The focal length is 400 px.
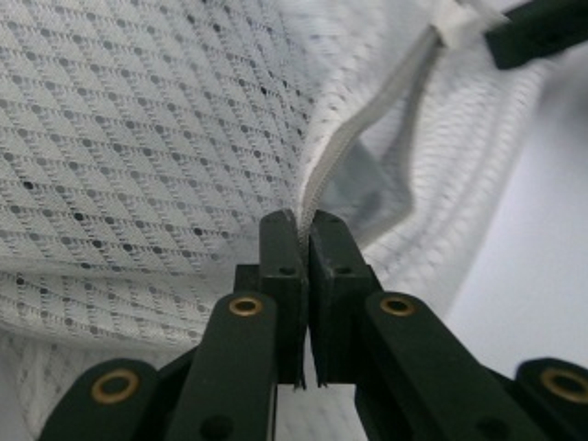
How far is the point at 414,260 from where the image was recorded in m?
0.15

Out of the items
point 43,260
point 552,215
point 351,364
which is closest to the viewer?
point 351,364

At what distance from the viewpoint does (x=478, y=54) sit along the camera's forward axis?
0.644 feet

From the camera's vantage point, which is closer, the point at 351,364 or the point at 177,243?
the point at 351,364

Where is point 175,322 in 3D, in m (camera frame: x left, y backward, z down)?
(0.035, -0.116, 0.030)

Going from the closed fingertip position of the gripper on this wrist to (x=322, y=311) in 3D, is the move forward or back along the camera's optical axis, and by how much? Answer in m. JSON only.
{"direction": "back", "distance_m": 0.037}

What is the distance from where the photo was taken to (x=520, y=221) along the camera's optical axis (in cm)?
17.9

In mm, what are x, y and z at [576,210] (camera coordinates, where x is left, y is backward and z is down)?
(-122, -184, -4)

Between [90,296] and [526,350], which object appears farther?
[526,350]

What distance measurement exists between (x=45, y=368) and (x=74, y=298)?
2.1 centimetres

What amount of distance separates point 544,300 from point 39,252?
0.17 m

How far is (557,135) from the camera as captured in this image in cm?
20.9

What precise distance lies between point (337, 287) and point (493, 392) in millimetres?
30

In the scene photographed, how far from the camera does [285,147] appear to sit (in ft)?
0.42

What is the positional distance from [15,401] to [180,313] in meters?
0.05

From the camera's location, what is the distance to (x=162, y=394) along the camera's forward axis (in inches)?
2.26

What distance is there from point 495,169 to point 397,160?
4.2cm

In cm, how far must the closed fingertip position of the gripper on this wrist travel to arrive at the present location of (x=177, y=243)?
3.4

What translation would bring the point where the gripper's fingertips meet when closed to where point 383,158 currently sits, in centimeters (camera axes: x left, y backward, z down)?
(-3.9, -6.2, -3.4)

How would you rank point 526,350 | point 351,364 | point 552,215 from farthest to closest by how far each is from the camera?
1. point 552,215
2. point 526,350
3. point 351,364

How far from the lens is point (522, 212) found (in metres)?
0.18

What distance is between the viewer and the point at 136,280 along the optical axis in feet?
0.39

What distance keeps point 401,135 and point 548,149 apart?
78 mm

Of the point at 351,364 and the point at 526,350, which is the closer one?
the point at 351,364

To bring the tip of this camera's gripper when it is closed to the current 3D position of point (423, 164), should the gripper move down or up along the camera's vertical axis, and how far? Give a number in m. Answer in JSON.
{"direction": "up", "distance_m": 0.032}

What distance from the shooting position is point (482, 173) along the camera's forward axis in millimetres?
177

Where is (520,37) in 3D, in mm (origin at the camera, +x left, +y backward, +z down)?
(-104, -193, -84)
